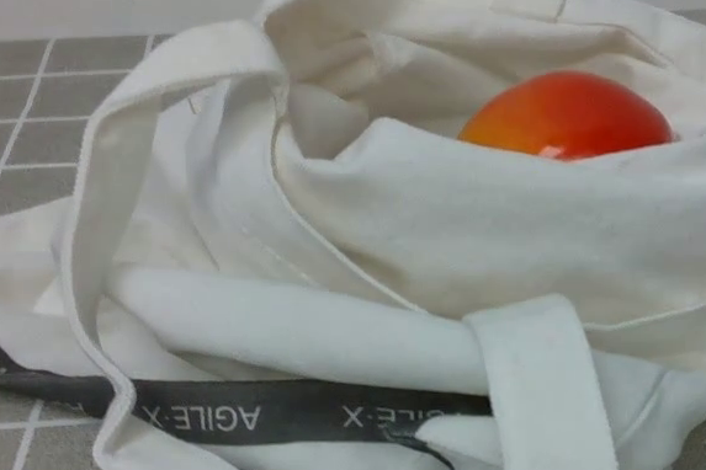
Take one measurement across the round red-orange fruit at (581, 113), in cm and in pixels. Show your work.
Physical size ≈ 5.8 cm
Edge pixels: (461, 130), (649, 104)
Size in pixels = √((649 − 461)² + (130 − 104)²) = 190 px
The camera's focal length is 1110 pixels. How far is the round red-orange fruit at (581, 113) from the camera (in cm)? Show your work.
Depth = focal length × physical size ÷ size in pixels = 1110 × 5.8 ÷ 190 = 33.9 cm
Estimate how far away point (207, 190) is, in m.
0.322
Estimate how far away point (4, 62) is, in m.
0.522
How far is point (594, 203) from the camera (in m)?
0.297
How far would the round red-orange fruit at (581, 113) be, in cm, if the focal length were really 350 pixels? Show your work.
Depth = focal length × physical size ÷ size in pixels = 350 × 5.8 ÷ 190 = 10.7 cm
